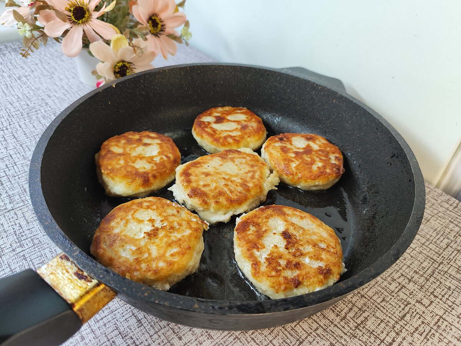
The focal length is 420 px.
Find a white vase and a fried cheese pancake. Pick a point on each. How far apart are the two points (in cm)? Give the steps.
White vase: pixel (87, 67), depth ≈ 49.3 cm
Fried cheese pancake: pixel (150, 241), depth ≈ 32.1 cm
Offset across the image ≈ 20.7 cm
Depth offset = 49.3 - 32.1 = 17.2 cm
Total distance = √(offset across the image² + depth offset²) = √(20.7² + 17.2²) = 26.9 cm
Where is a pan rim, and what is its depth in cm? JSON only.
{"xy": [211, 303], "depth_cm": 24.0}
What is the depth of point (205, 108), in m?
0.477
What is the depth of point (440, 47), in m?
0.369
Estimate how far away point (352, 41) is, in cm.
42.6
